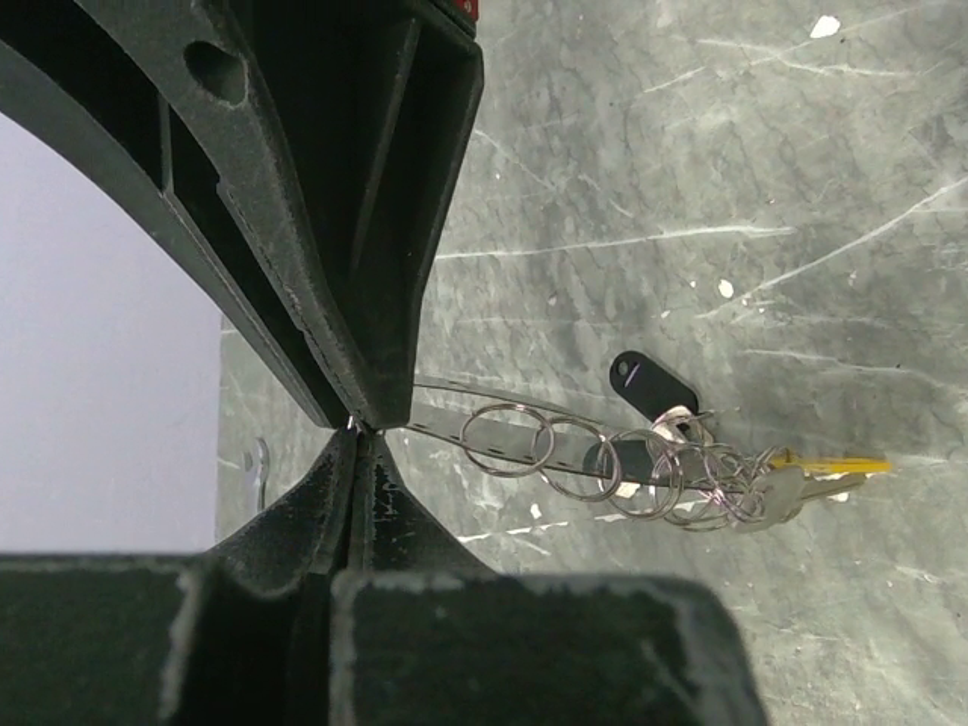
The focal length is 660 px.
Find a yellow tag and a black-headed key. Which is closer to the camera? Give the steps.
Yellow tag: at (841, 465), depth ≈ 22.3 cm
Black-headed key: at (651, 381), depth ≈ 29.1 cm
Compare the depths: 22.3 < 29.1
Answer: yellow tag
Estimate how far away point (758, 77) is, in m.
0.273
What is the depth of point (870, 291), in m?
0.228
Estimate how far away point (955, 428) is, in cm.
20.4
